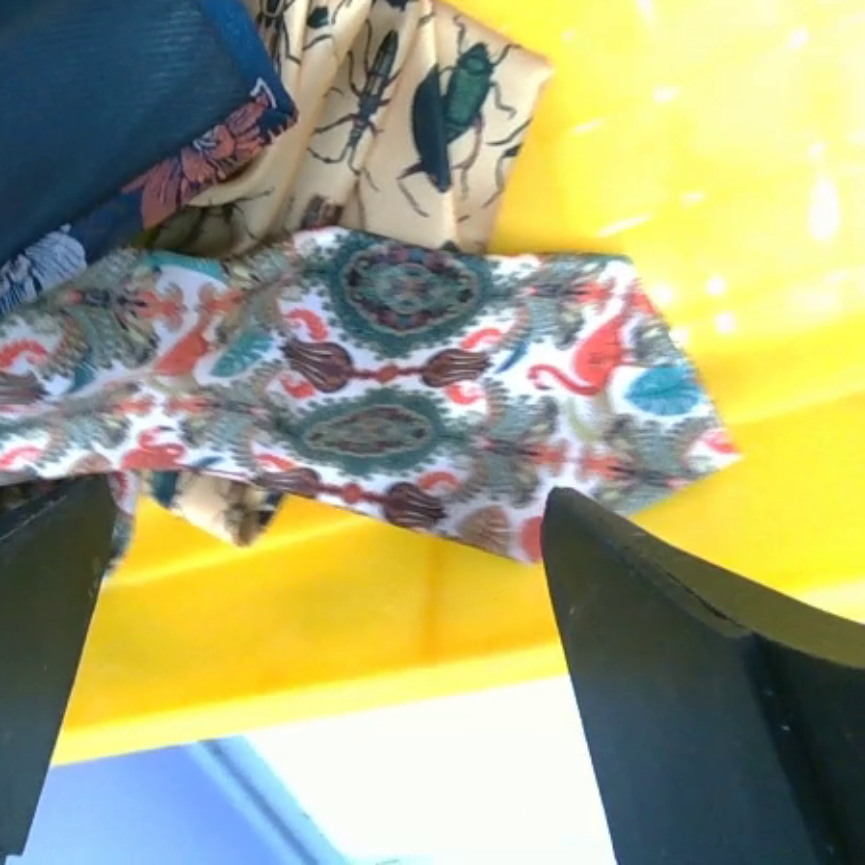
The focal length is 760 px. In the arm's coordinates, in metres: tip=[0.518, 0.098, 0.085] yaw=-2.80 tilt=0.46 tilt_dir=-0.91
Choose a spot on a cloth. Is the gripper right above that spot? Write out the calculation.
Cloth: at (415, 388)
Going straight down, the gripper lands at: (348, 419)
Gap right in the picture ≈ 0.016 m
Gap up in the picture ≈ 0.008 m
Picture right, in the arm's axes = (cos(yaw), sin(yaw)) = (cos(-2.80), sin(-2.80)) = (-0.942, -0.335)
Picture up, in the arm's axes = (-sin(yaw), cos(yaw)) = (0.335, -0.942)
Move = gap right × picture right + gap up × picture up = 0.016 × (-0.942, -0.335) + 0.008 × (0.335, -0.942) = (-0.012, -0.013) m
New position = tip + move = (0.518, 0.098) + (-0.012, -0.013) = (0.506, 0.085) m
Distance to move = √((-0.012)² + (-0.013)²) = 0.018 m
Lined up (within 0.02 m)? 0.018 < 0.02, so yes
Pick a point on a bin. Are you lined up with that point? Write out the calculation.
Bin: at (750, 122)
Going straight down, the gripper lands at: (348, 419)
Gap right in the picture ≈ 0.083 m
Gap up in the picture ≈ 0.068 m
Picture right, in the arm's axes = (cos(yaw), sin(yaw)) = (cos(-2.80), sin(-2.80)) = (-0.942, -0.335)
Picture up, in the arm's axes = (-sin(yaw), cos(yaw)) = (0.335, -0.942)
Move = gap right × picture right + gap up × picture up = 0.083 × (-0.942, -0.335) + 0.068 × (0.335, -0.942) = (-0.055, -0.092) m
New position = tip + move = (0.518, 0.098) + (-0.055, -0.092) = (0.463, 0.006) m
Distance to move = √((-0.055)² + (-0.092)²) = 0.107 m
Lined up (within 0.02 m)? 0.107 ≥ 0.02, so no
